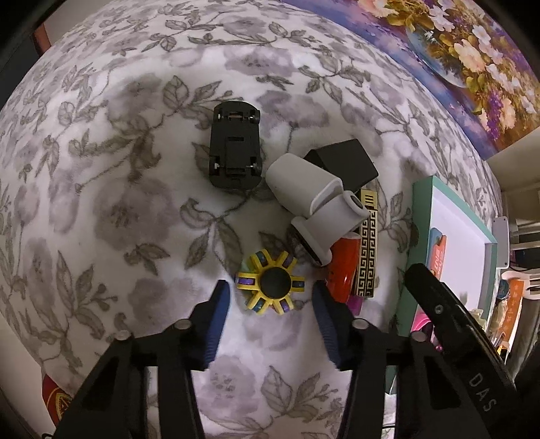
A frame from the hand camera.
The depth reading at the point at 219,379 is 128 mm.
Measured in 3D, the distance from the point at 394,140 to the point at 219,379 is 289 mm.
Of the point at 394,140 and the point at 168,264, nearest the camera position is the point at 168,264.
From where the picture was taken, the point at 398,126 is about 195 mm away.
